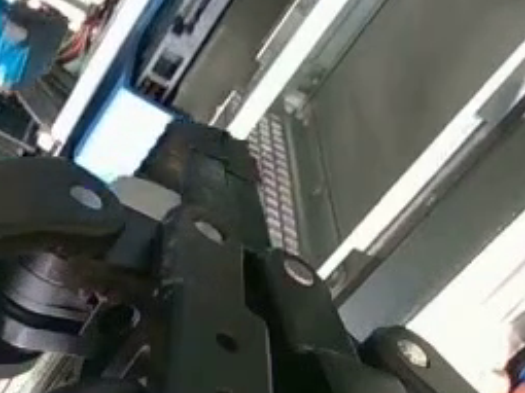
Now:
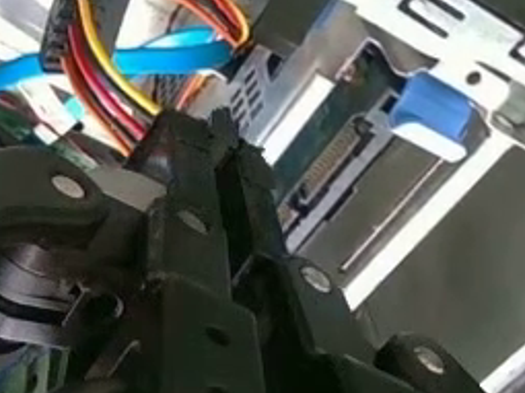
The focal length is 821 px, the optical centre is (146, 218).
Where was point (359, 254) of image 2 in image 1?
[274, 40]
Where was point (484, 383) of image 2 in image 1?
[402, 182]
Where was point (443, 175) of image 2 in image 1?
out of view
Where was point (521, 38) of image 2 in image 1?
out of view
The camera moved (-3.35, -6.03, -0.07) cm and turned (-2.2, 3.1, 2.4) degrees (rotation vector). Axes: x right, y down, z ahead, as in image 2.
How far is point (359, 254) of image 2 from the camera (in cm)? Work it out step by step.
Same point in image 1: (274, 40)
Lens distortion: small
Corrected for the turn = (274, 40) rotated by (2.2, -3.1, -2.4) degrees = (222, 4)
Disparity in y = 4 - 254 = -250 px
Pixels from centre = 4 - 218 = -214 px
Depth = (focal length * move down - pixels from centre * move ahead) / disparity = (821 * (-6.03) - (-214) * (-0.07)) / (-250) = (-4950.63 - 14.98) / (-250) = -4965.61 / (-250) = 19.9 cm
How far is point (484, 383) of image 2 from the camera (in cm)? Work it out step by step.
Same point in image 1: (402, 182)
Lens distortion: small
Corrected for the turn = (402, 182) rotated by (2.2, -3.1, -2.4) degrees = (352, 141)
Disparity in y = 141 - 383 = -242 px
Pixels from centre = 141 - 218 = -77 px
Depth = (focal length * move down - pixels from centre * move ahead) / disparity = (821 * (-6.03) - (-77) * (-0.07)) / (-242) = (-4950.63 - 5.39) / (-242) = -4956.02 / (-242) = 20.5 cm
